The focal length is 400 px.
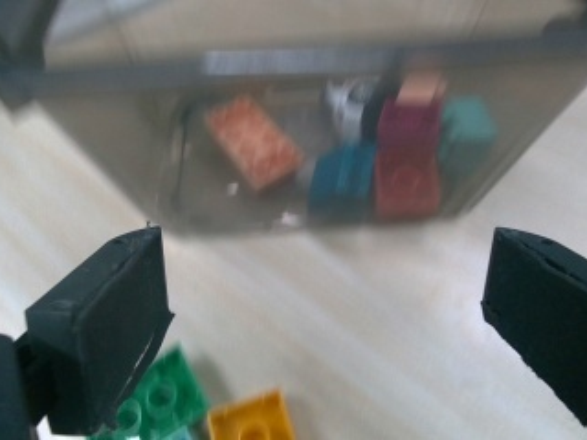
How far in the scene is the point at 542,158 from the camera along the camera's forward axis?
0.828 ft

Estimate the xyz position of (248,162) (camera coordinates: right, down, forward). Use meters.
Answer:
(-0.019, -0.024, 0.166)

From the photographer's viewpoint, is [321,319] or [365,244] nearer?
[321,319]

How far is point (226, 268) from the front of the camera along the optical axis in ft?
0.725

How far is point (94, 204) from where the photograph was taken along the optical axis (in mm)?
247

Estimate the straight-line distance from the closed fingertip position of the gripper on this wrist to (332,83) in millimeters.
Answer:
46

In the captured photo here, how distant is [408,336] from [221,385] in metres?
0.095

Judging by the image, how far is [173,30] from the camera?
1.041 ft

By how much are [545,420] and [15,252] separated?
0.952 feet

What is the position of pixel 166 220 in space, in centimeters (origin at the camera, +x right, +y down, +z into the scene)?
(-6.8, 0.0, 21.1)

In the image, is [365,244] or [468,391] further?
[365,244]

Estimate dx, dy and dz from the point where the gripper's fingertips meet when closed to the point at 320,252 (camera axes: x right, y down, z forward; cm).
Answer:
(0.7, 1.2, 11.2)

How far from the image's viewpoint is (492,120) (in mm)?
153

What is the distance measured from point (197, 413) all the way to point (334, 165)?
0.119 metres

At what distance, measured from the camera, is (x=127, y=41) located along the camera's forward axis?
23.8 cm

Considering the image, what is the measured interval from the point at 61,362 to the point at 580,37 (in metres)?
0.145

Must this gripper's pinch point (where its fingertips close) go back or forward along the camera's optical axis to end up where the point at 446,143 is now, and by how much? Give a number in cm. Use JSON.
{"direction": "forward", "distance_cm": 5.1}

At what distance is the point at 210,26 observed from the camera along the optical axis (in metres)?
0.323

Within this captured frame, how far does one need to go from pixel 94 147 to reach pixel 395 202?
0.467 feet

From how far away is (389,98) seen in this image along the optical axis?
133 millimetres

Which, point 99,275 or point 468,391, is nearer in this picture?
point 99,275

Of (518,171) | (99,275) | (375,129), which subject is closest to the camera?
(99,275)

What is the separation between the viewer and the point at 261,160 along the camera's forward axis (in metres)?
0.165

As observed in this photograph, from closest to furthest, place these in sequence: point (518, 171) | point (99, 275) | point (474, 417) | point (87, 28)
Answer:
1. point (99, 275)
2. point (474, 417)
3. point (87, 28)
4. point (518, 171)

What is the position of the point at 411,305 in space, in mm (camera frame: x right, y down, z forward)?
(61, 44, 207)

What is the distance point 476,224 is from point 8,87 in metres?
0.224

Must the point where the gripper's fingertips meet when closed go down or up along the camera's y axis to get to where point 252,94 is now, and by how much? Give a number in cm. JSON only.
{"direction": "up", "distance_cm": 4.6}
